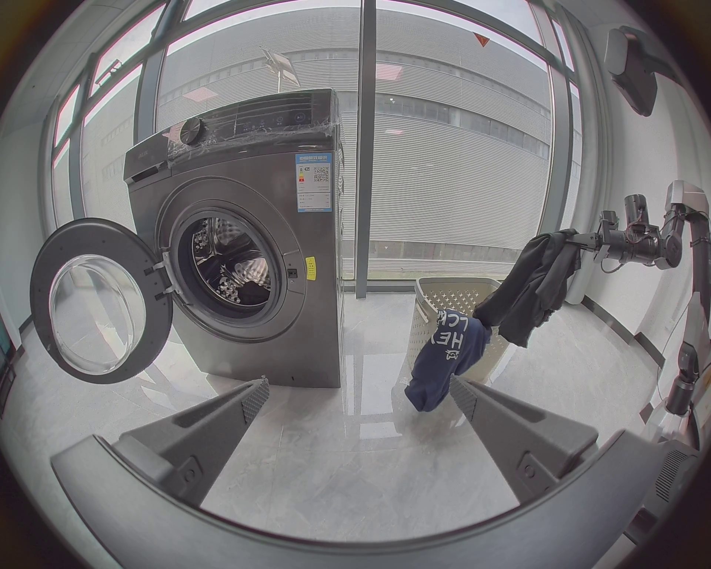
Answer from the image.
Operator: Work out how far the spot at pixel 392,303 is from the camera's viewpoint. I need it in inches. A rough figure will do.
Robot: Roughly 46 inches from the viewpoint.
Operator: I'd like the distance from the camera to the spot at pixel 270,341. I need it in inches. A rough figure will do.
Robot: It's about 21 inches away.
Operator: Where along the depth axis is the spot at pixel 356,251, counting from the camera? I need it in inches. A rough figure will do.
Robot: About 43 inches from the camera.
Operator: Does the camera see the spot at pixel 291,324 from a shorter distance than the spot at pixel 400,222?
Robot: yes
Operator: How far off is the spot at pixel 349,200 from whoever took this picture? I need it in inches. A rough figure will do.
Robot: I'd estimate 41 inches.
